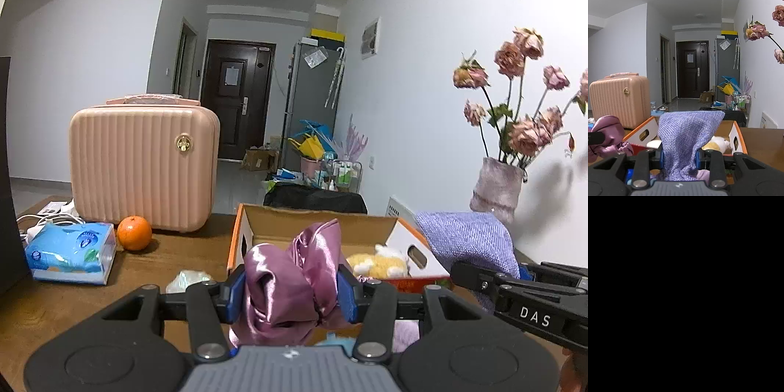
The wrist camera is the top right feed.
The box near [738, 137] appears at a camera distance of 0.4 m.
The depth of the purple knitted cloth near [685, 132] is 0.1 m.
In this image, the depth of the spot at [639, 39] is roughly 2.6 m.
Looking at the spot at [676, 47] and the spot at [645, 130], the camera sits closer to the spot at [645, 130].
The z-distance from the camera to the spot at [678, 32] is 4.5 m.
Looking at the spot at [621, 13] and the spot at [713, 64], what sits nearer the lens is the spot at [621, 13].
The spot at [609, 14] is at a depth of 2.5 m.
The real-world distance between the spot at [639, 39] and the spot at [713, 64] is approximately 2.8 m.
